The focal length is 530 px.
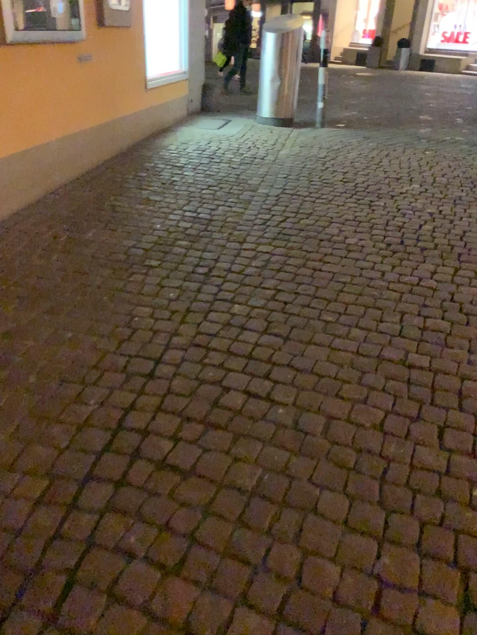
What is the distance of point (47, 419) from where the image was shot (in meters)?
1.86

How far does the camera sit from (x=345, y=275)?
293 centimetres

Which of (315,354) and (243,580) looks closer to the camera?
(243,580)

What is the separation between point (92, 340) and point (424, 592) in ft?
5.24

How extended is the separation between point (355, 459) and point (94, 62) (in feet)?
13.1

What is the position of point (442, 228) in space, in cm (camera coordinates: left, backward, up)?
(-140, -361, 57)

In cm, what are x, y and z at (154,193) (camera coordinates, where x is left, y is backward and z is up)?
(65, -413, 92)

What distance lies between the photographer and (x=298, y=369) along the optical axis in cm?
214

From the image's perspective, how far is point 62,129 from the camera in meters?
3.99

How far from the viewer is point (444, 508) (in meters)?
1.54

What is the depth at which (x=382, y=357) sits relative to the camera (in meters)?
2.22

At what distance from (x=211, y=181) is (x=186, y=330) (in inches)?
95.3

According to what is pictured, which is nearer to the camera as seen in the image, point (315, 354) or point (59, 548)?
point (59, 548)

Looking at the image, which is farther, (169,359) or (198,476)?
(169,359)

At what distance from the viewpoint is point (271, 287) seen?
2799 mm

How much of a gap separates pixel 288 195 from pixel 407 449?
2866 mm

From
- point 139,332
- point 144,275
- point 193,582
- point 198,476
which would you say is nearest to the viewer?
point 193,582

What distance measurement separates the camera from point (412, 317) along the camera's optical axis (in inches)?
98.7

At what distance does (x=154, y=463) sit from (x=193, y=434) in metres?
0.18

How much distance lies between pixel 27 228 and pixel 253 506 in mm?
2558

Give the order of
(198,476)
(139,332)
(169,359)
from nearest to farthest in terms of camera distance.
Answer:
(198,476) → (169,359) → (139,332)

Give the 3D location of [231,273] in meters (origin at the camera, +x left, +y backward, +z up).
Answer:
(0.04, -2.96, 0.21)

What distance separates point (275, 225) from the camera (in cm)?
365
